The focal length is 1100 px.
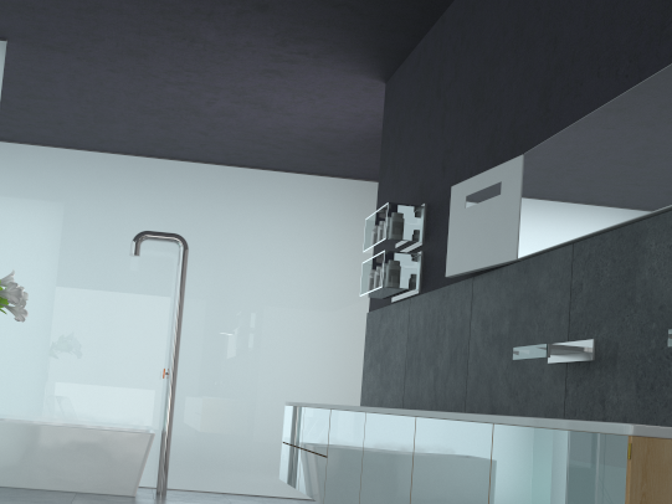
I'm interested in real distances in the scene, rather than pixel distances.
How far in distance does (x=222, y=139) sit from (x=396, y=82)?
3.25 metres

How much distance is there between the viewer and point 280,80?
30.8ft

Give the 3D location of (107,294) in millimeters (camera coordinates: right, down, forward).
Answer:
(-2606, 488, 12408)

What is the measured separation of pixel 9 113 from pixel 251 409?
4.25 meters

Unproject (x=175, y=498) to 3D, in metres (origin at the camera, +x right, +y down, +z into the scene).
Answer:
(-1.66, 2.56, 11.29)

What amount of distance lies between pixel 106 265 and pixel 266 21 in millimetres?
5279

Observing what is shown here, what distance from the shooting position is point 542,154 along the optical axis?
208 inches

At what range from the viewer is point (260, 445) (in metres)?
12.5

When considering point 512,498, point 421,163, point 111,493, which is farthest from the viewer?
point 111,493

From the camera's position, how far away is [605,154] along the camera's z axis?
4566 mm

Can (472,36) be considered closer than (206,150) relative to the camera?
Yes

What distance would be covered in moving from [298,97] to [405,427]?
5.84 metres

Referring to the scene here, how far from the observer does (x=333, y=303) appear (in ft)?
42.2

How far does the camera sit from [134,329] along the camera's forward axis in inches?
489

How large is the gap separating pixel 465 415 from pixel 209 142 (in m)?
8.48

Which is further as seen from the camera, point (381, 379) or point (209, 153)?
point (209, 153)

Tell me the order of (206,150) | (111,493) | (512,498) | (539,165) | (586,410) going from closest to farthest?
(512,498), (586,410), (539,165), (111,493), (206,150)

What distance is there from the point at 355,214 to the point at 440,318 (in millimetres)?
6322

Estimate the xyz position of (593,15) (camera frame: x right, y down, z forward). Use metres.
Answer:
(1.12, -1.04, 4.96)

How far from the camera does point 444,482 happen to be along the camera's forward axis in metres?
3.84

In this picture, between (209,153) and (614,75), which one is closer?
(614,75)

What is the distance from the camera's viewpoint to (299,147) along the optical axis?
11.7 metres

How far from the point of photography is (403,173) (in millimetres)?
8308
